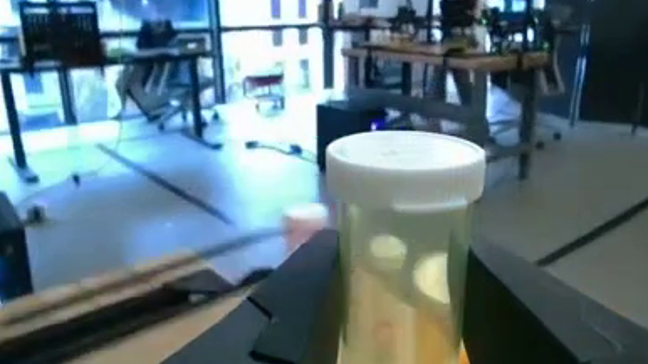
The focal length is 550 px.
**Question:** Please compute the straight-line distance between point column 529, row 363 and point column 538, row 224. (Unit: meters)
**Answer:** Around 2.885 m

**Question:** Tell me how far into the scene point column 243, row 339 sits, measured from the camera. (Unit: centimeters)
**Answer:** Around 6.4 cm

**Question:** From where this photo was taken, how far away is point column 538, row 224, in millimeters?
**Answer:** Around 2740 mm

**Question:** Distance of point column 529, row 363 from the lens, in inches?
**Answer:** Around 2.8 in

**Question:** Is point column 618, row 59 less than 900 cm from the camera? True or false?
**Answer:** True

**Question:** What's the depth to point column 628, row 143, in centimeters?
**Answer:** Around 410.2 cm

